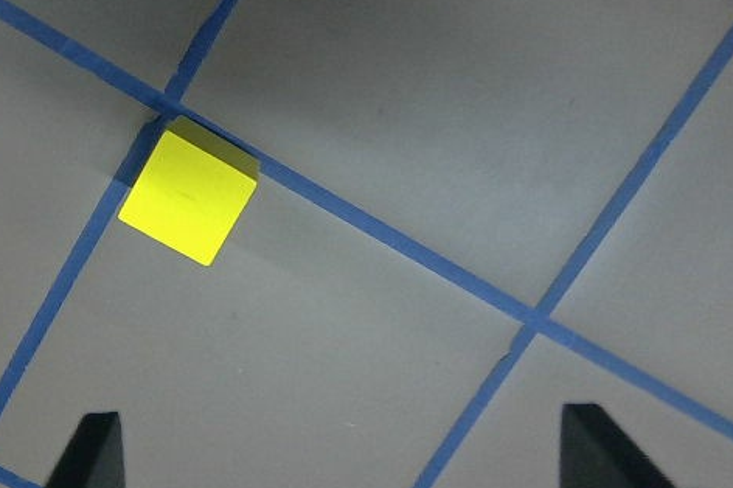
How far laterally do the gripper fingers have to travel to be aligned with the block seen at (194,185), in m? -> left 0.054 metres
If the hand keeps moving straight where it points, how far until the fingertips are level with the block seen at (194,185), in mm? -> about 178 millimetres
